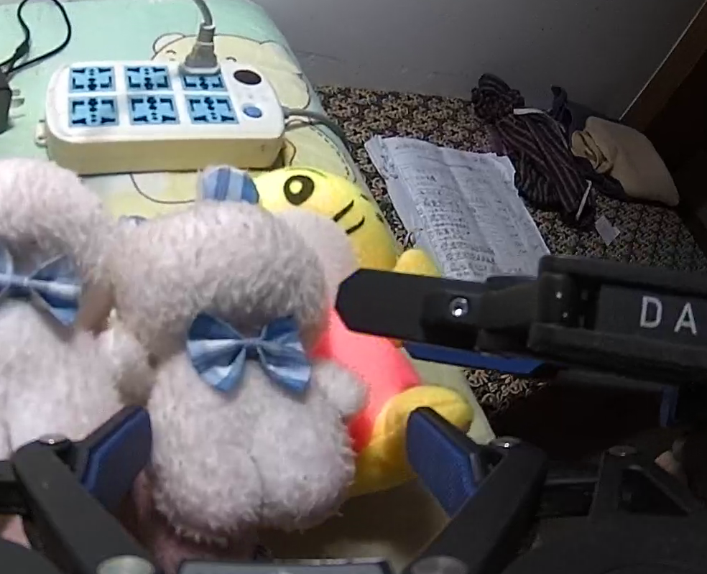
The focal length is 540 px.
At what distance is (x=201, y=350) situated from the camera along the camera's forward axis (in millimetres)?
162

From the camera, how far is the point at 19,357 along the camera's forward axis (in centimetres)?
12.8

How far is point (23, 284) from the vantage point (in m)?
0.135

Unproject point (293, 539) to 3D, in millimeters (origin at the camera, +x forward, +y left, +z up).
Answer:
(239, 26, -123)

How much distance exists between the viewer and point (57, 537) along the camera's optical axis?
0.064 m

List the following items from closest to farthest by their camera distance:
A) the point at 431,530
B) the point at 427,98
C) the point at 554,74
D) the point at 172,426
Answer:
the point at 172,426, the point at 431,530, the point at 427,98, the point at 554,74

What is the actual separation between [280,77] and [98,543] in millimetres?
445

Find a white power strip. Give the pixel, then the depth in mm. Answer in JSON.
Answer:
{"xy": [161, 112], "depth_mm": 325}

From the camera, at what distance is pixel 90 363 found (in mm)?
144

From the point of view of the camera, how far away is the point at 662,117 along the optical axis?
1.022 meters

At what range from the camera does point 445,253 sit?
56.0 cm

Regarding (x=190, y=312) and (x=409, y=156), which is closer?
(x=190, y=312)

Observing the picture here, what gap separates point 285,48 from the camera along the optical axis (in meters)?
0.485

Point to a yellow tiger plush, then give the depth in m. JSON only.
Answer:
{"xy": [335, 211], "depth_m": 0.247}

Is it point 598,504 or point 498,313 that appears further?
point 498,313

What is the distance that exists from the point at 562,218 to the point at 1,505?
0.769m

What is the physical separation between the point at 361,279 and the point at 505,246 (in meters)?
0.505

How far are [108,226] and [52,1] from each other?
0.414 metres

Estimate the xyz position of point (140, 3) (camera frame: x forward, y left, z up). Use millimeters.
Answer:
(454, 207, 289)
